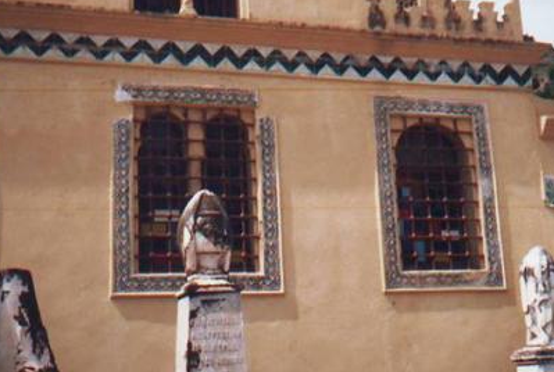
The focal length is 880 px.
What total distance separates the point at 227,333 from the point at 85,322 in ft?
10.4

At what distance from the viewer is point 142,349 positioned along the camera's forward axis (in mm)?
9645

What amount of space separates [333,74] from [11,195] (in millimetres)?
4105

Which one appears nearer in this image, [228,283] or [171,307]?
[228,283]

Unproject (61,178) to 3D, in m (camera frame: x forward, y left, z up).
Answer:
(9.74, 2.38, 0.09)

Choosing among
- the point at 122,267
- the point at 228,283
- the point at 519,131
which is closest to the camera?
the point at 228,283

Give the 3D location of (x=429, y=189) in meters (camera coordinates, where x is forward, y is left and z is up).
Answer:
(11.34, -1.96, -0.04)

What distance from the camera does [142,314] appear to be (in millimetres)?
9699

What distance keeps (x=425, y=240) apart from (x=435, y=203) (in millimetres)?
497

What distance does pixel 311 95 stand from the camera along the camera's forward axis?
35.3 ft

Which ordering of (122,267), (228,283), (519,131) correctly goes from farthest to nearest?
(519,131) > (122,267) > (228,283)

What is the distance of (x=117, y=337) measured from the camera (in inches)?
378

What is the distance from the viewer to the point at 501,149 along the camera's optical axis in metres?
11.4

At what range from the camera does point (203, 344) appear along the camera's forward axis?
677 centimetres

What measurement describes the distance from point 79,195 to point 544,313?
5.54 meters

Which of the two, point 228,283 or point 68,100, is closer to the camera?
point 228,283

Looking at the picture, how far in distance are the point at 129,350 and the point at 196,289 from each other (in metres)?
3.04

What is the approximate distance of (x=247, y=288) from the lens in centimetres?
1008

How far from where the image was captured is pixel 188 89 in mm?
10322

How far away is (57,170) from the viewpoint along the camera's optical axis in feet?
32.0

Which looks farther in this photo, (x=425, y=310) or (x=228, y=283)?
(x=425, y=310)

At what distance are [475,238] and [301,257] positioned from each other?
2369 mm

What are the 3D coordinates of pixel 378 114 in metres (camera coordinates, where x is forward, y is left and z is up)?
(10.98, -1.27, 0.90)
